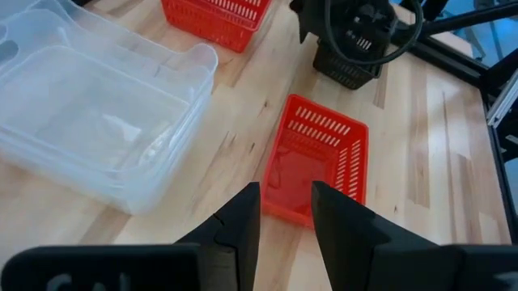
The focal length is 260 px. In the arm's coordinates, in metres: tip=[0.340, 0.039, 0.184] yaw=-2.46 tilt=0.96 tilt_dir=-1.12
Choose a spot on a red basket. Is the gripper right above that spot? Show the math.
Red basket: pixel (320, 146)
Going straight down, the gripper lands at: (215, 265)
Error right in the picture ≈ 0.134 m
Error up in the picture ≈ 0.162 m
Picture right, in the arm's axes = (cos(yaw), sin(yaw)) = (cos(-2.46), sin(-2.46)) = (-0.777, -0.630)
Picture up, in the arm's axes = (-sin(yaw), cos(yaw)) = (0.630, -0.777)
Move = error right × picture right + error up × picture up = 0.134 × (-0.777, -0.630) + 0.162 × (0.630, -0.777) = (-0.002, -0.210) m
New position = tip + move = (0.340, 0.039) + (-0.002, -0.210) = (0.338, -0.171) m
Distance to move = √((-0.002)² + (-0.210)²) = 0.210 m
Lined up (within 0.02 m)? 0.210 ≥ 0.02, so no
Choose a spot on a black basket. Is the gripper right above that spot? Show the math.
Black basket: pixel (351, 75)
Going straight down, the gripper lands at: (215, 265)
Error right in the picture ≈ 0.190 m
Error up in the picture ≈ 0.289 m
Picture right, in the arm's axes = (cos(yaw), sin(yaw)) = (cos(-2.46), sin(-2.46)) = (-0.777, -0.630)
Picture up, in the arm's axes = (-sin(yaw), cos(yaw)) = (0.630, -0.777)
Move = error right × picture right + error up × picture up = 0.190 × (-0.777, -0.630) + 0.289 × (0.630, -0.777) = (0.034, -0.344) m
New position = tip + move = (0.340, 0.039) + (0.034, -0.344) = (0.374, -0.305) m
Distance to move = √(0.034² + (-0.344)²) = 0.346 m
Lined up (within 0.02 m)? 0.346 ≥ 0.02, so no
